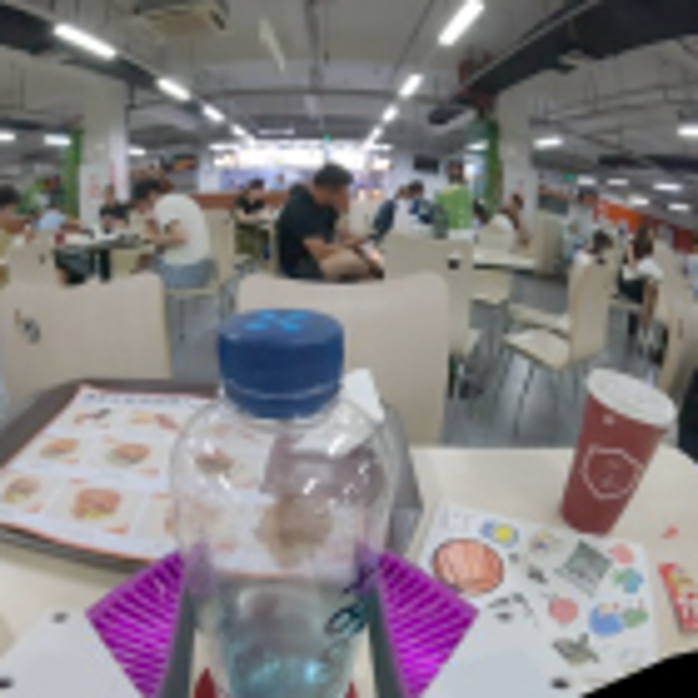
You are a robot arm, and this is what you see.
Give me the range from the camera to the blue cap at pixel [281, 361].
8.4 centimeters.
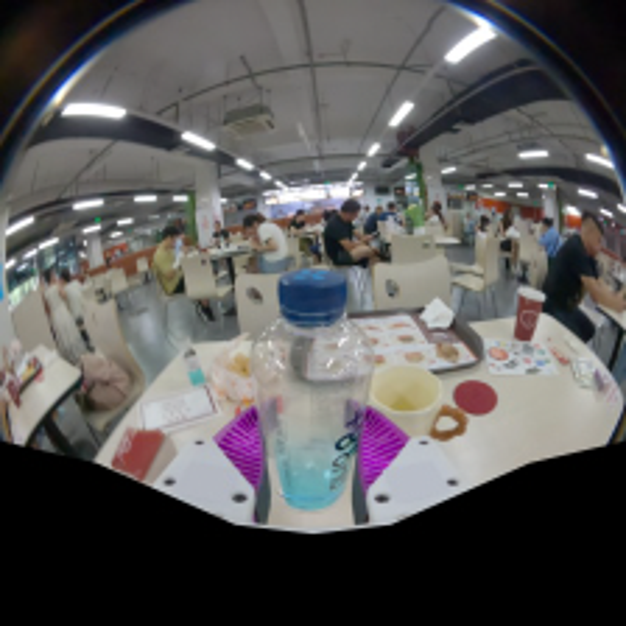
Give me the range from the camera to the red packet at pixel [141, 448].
25.2 centimeters.
